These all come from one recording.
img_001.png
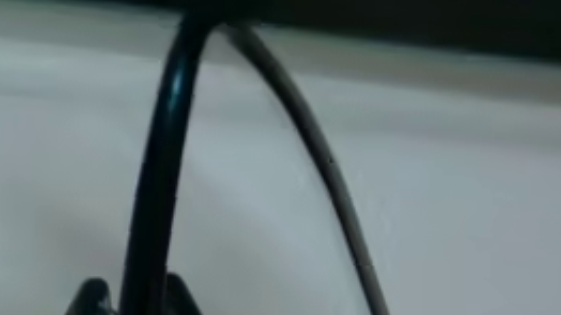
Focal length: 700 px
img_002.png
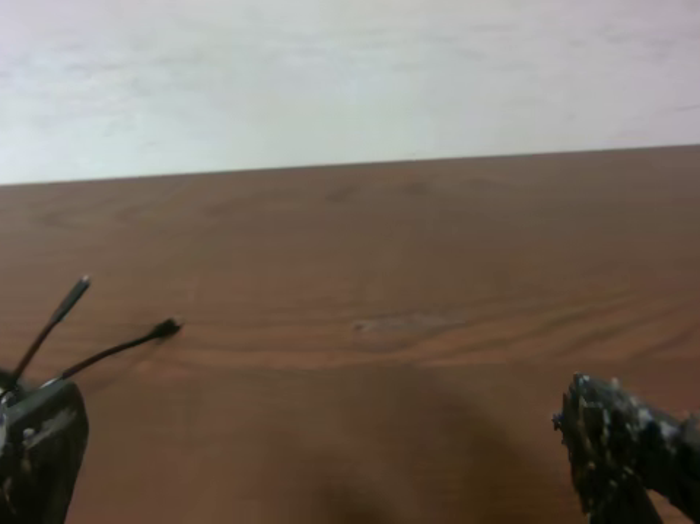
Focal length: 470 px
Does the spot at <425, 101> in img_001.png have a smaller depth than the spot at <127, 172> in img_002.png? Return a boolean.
true
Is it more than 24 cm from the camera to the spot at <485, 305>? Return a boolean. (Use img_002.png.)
true
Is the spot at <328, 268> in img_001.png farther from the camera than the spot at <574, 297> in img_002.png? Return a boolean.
true
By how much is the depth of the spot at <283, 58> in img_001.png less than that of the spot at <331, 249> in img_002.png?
7.1 cm
